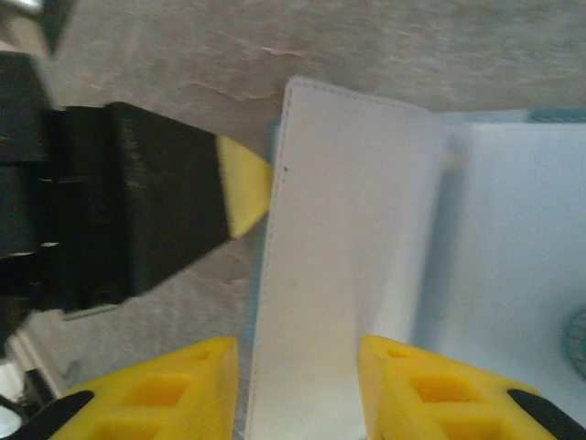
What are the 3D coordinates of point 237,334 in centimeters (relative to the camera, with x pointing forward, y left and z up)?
(18.1, 3.0, -5.9)

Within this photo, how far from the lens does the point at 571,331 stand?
0.319 feet

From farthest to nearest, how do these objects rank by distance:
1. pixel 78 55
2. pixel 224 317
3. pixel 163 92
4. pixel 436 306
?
1. pixel 78 55
2. pixel 163 92
3. pixel 224 317
4. pixel 436 306

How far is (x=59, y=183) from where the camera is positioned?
0.316 feet

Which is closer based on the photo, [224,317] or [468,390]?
[468,390]

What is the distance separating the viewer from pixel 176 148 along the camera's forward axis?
11.1 cm

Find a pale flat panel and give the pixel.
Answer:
(339, 248)

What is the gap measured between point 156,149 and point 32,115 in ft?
0.10

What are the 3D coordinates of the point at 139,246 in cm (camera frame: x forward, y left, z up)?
(10.5, 4.6, -0.9)

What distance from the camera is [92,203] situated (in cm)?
10.1

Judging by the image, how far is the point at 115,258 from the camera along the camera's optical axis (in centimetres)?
10.6

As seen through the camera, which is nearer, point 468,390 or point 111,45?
point 468,390

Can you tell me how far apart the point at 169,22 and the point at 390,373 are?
0.22m

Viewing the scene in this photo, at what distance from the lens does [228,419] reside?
8.3 centimetres

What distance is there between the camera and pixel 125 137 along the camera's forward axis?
10.2cm

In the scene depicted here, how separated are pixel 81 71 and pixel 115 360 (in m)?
0.23

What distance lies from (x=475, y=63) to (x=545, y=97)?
0.073 ft

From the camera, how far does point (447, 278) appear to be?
11.7 centimetres
